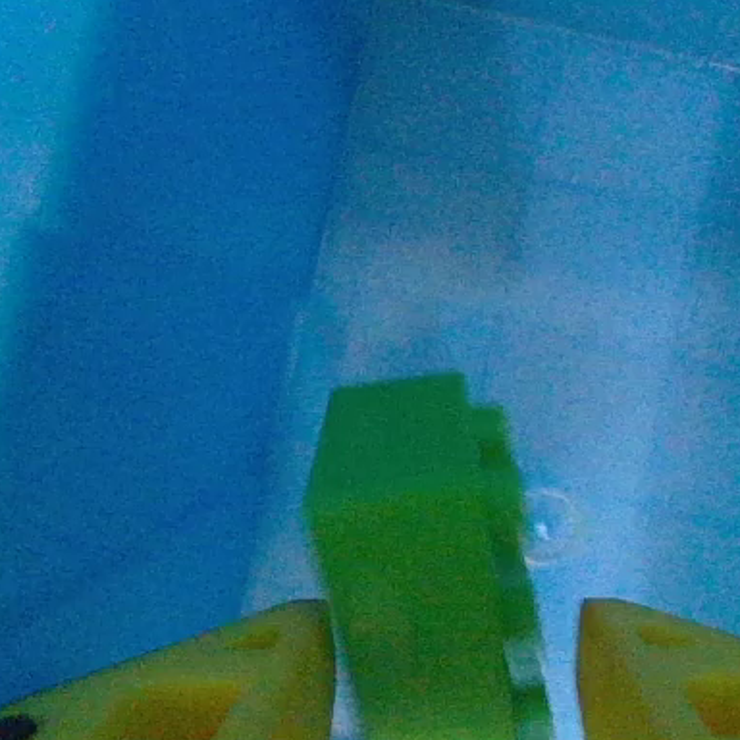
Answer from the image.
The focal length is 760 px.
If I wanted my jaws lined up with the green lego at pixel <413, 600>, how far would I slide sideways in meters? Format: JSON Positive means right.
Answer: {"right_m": -0.004}
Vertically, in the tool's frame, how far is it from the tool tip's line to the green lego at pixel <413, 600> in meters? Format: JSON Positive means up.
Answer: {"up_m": 0.018}
